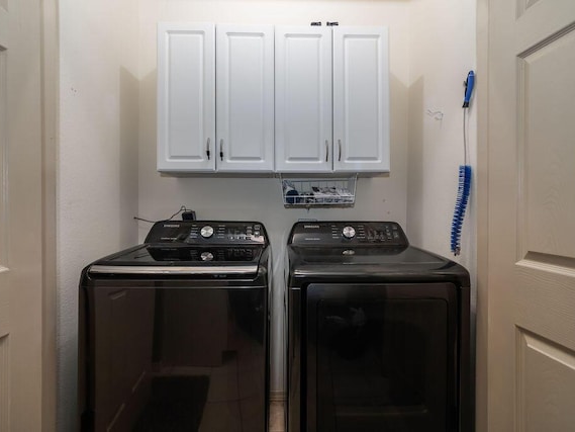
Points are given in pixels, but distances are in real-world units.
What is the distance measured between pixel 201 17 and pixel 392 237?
5.94 ft

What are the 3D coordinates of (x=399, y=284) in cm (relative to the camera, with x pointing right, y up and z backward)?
(41, -25, -96)

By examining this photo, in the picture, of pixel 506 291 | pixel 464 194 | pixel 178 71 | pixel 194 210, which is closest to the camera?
pixel 506 291

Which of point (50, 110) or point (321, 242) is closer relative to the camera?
point (50, 110)

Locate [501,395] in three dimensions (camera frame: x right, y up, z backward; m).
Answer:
(0.77, -0.64, -0.93)

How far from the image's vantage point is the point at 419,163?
1577 millimetres

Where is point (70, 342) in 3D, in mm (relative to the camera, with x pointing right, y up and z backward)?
(-942, -548, -1165)

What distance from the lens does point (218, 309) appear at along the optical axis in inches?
38.6

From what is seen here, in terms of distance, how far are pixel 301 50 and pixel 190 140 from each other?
0.76 meters

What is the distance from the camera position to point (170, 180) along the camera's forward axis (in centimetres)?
173

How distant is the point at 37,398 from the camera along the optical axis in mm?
995

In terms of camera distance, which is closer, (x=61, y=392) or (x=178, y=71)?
(x=61, y=392)

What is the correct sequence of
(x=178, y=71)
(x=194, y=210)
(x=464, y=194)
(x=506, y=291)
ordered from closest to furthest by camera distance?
(x=506, y=291) < (x=464, y=194) < (x=178, y=71) < (x=194, y=210)

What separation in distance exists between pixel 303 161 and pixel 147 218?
108 cm

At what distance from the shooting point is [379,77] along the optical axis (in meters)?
1.40

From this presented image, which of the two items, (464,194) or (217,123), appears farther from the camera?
(217,123)

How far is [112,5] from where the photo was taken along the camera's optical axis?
1460 millimetres

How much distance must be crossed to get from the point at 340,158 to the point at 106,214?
1.28m

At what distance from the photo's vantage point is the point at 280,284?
171 centimetres

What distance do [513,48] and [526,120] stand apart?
0.86 feet

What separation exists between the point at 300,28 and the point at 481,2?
799mm

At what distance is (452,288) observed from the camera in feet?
3.16

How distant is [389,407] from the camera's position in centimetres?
98
